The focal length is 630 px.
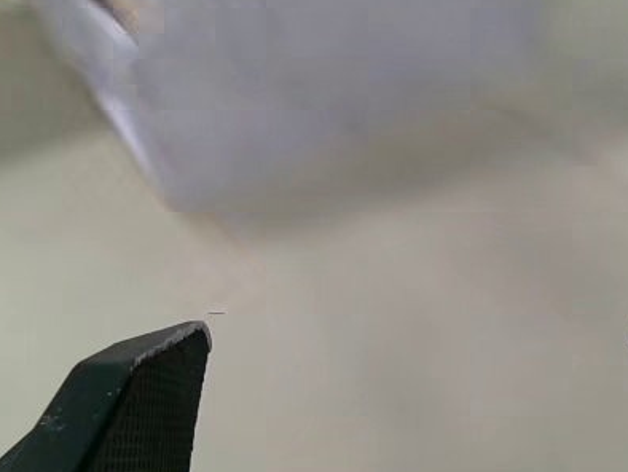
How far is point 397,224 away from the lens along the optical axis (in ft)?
0.667

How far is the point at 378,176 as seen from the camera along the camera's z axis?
0.220 metres

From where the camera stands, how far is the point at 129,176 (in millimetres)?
237

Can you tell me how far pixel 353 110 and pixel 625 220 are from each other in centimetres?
10.8

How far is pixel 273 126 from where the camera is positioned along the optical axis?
0.244 metres

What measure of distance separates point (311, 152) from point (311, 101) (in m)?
0.030

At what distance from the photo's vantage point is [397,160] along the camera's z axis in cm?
22.4

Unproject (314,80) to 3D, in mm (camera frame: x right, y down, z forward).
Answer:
(1, -61, 256)

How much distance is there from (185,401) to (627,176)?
0.568 ft

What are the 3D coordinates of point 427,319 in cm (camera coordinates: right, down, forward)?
(3.2, 2.3, 17.1)

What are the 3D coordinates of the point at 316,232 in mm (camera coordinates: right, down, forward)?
(1, -1, 206)

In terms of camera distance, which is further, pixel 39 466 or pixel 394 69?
pixel 394 69

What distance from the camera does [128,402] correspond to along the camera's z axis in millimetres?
70

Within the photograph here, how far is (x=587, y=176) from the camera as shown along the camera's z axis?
0.679ft

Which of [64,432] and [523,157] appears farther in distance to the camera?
[523,157]

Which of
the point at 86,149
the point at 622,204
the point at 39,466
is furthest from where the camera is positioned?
the point at 86,149

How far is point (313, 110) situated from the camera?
0.811ft

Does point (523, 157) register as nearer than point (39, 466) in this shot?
No

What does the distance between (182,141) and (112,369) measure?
0.597ft

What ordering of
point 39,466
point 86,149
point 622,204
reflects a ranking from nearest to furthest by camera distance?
1. point 39,466
2. point 622,204
3. point 86,149

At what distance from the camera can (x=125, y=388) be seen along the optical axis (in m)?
0.070

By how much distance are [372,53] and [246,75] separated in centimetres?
5.5

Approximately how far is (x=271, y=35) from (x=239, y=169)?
2.05 inches
